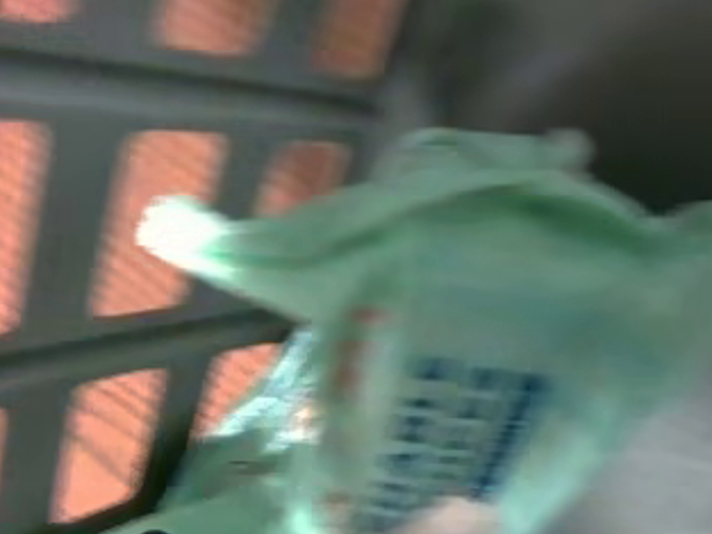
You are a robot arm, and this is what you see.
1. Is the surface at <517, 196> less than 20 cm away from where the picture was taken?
Yep.
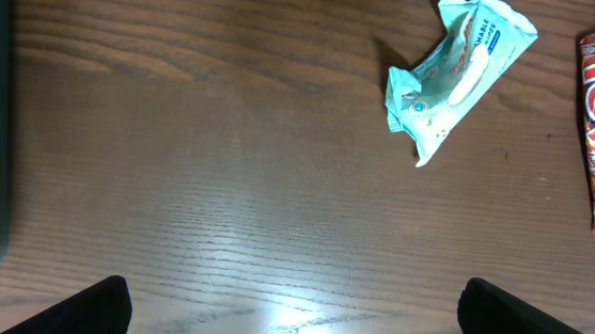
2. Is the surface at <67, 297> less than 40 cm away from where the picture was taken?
Yep.
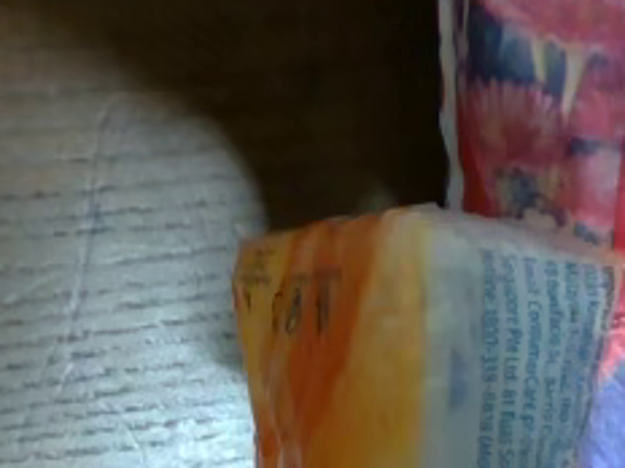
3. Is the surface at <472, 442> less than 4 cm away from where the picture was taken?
Nope.
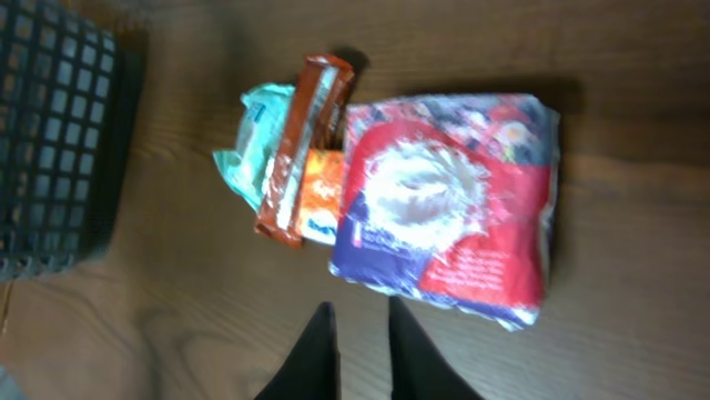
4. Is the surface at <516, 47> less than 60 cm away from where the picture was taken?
Yep.
